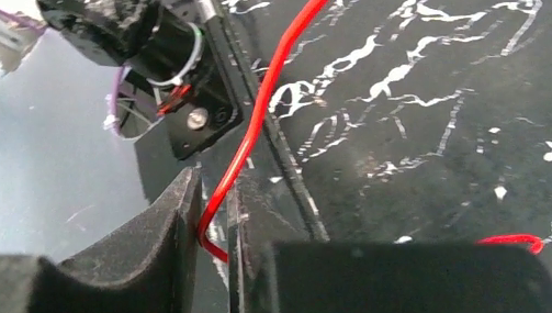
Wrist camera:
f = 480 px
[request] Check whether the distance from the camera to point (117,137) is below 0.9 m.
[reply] yes
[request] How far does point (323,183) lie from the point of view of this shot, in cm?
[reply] around 31.4 cm
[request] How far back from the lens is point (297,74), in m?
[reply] around 0.357 m
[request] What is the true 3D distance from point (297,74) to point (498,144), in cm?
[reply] around 14.9 cm
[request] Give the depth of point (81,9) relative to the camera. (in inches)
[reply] around 12.1 in
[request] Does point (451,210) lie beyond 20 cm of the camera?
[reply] yes
